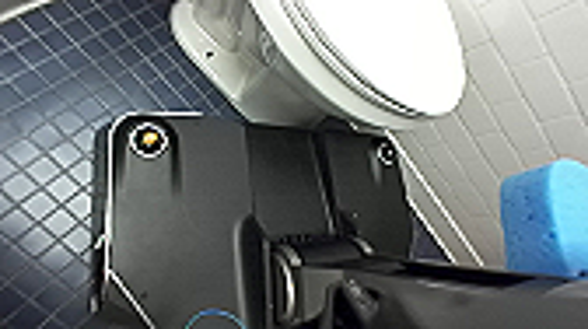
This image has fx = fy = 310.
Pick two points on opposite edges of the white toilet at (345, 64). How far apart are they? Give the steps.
Real size ~ 63.2 cm
Opposite edges: (197, 64), (460, 64)
Apparent size = 460 - 197 = 263 px
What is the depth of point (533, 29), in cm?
63.4
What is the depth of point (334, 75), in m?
0.524
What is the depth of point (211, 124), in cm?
55.9
